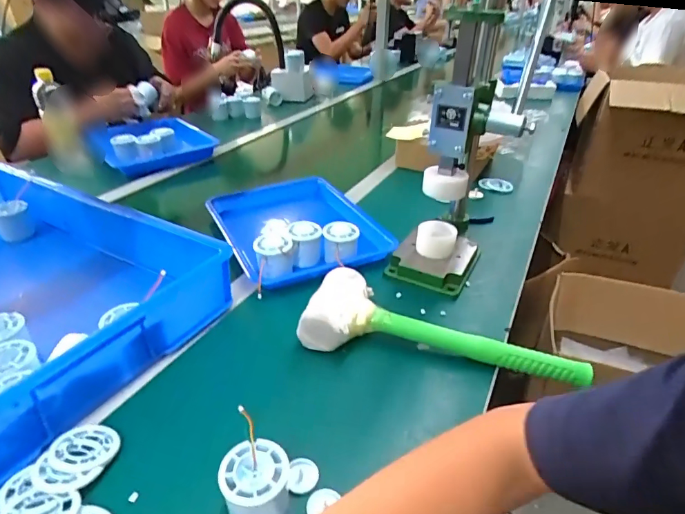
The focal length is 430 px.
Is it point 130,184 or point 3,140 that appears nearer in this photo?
point 130,184

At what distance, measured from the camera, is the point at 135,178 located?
3.304ft

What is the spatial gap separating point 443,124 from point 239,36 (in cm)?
153.6

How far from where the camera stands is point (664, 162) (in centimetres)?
140.9

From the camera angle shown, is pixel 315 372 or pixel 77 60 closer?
pixel 315 372

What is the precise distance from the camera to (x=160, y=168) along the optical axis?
102.4 centimetres

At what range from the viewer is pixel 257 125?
148.9 cm

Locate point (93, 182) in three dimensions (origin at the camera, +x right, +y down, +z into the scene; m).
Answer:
(-0.594, -0.179, 1.035)

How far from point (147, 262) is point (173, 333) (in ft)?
0.634

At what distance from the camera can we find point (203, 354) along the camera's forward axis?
53.0 cm

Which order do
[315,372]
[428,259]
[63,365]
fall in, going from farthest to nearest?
[428,259], [315,372], [63,365]

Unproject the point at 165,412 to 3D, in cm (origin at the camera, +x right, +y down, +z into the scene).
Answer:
(-18.9, 16.6, 46.3)

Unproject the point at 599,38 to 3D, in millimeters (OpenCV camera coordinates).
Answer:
(1259, -1073, 2131)

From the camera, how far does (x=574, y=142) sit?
5.109 ft

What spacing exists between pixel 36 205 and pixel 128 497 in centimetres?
61.3

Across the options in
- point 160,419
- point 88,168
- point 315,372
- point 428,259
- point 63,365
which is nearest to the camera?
point 63,365

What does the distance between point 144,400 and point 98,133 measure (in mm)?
925

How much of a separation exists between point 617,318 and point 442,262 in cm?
81.8

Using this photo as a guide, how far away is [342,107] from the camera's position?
1.761 meters

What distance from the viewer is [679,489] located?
25.5 centimetres

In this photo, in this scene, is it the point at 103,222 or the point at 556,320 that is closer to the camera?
the point at 103,222

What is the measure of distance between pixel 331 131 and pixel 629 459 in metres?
1.668

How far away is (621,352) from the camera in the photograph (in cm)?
121.3
